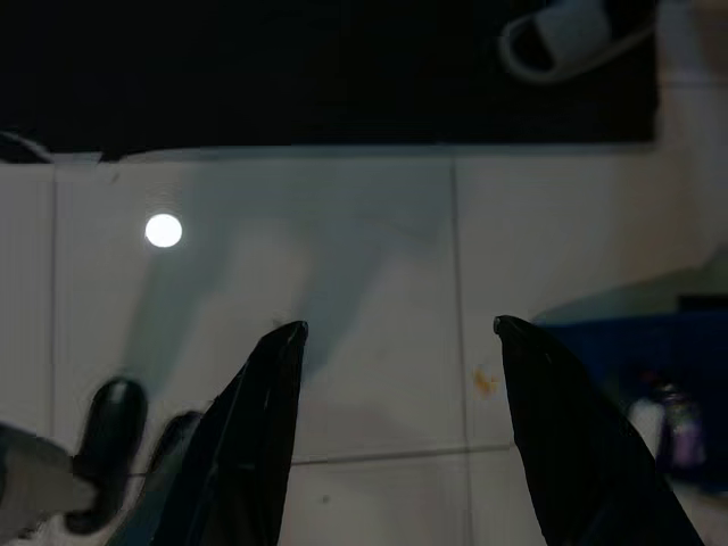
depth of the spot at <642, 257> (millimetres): 810
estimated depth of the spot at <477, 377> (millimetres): 689
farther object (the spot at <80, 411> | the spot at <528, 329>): spot at <80, 411>
